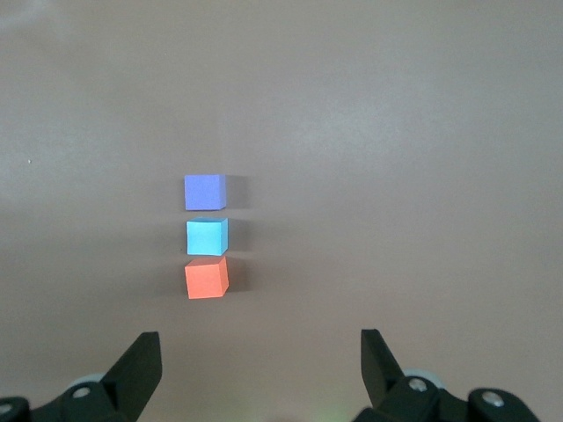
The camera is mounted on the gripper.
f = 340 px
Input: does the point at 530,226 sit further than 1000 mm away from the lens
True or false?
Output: false
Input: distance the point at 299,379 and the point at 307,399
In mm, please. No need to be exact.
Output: Estimated: 48 mm.
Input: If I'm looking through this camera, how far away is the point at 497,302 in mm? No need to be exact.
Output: It's roughly 649 mm from the lens.
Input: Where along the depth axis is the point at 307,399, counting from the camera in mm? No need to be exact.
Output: Its depth is about 692 mm.
